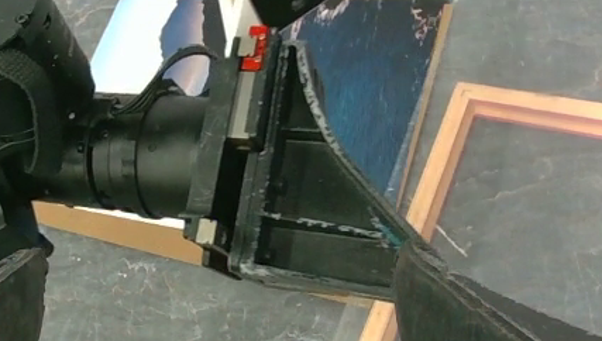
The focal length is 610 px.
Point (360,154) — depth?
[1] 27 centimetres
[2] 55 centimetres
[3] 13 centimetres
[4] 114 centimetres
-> 2
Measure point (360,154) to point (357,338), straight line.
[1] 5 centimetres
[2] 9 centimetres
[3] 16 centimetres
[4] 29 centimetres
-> 3
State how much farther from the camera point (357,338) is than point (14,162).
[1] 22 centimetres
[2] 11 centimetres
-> 1
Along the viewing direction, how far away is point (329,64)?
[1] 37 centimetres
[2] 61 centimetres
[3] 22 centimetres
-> 2
